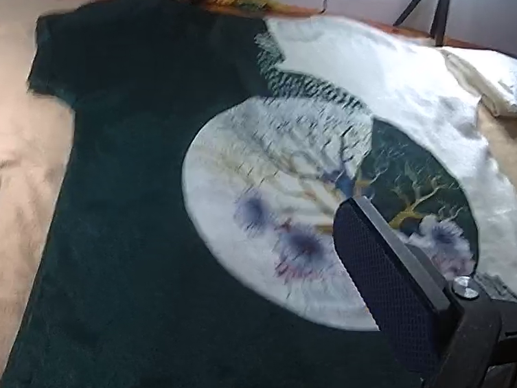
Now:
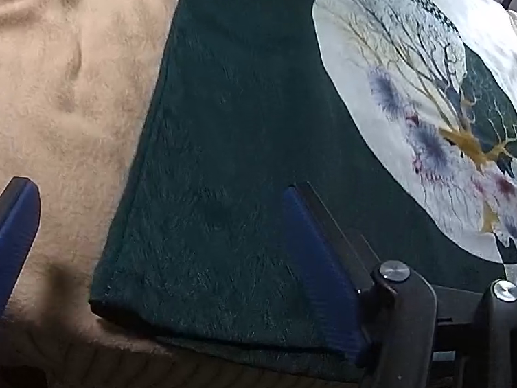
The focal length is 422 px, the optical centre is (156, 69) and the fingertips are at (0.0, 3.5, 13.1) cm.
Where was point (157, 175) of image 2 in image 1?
[41, 317]
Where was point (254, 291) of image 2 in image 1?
[108, 385]
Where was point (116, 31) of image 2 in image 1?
[17, 222]
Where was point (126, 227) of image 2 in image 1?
[19, 350]
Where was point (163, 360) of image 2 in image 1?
out of view
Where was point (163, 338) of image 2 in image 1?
out of view
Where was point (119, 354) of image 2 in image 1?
out of view
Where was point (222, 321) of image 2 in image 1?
out of view
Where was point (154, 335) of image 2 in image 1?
out of view
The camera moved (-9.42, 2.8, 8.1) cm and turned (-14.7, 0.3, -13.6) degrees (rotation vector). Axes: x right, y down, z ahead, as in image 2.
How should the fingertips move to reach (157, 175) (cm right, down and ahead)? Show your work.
Match in image 1: (41, 317)
Lens distortion: too large to triangulate
Depth ≈ 15.5 cm
Right of the camera = (x − centre x) × depth / focal length = (157 − 156) × 15.5 / 422 = 0.0 cm
Down from the camera = (y − centre y) × depth / focal length = (175 − 69) × 15.5 / 422 = 3.9 cm
From the fingertips = (right, down, depth) − fingertips = (0.0, 3.9, 15.5) − (0.0, 3.5, 13.1) = (0.0, 0.4, 2.4) cm
Is that point where the fingertips would close? no
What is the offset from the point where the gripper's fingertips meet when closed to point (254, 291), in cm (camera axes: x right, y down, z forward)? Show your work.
Match in image 1: (108, 385)
Lens distortion: too large to triangulate
Depth ≈ 13.4 cm
Right of the camera ≈ 3.5 cm
Down from the camera ≈ 8.0 cm
From the fingertips = (right, down, depth) − fingertips = (3.5, 8.0, 13.4) − (0.0, 3.5, 13.1) = (3.5, 4.5, 0.3) cm
Is that point where the fingertips would close? no
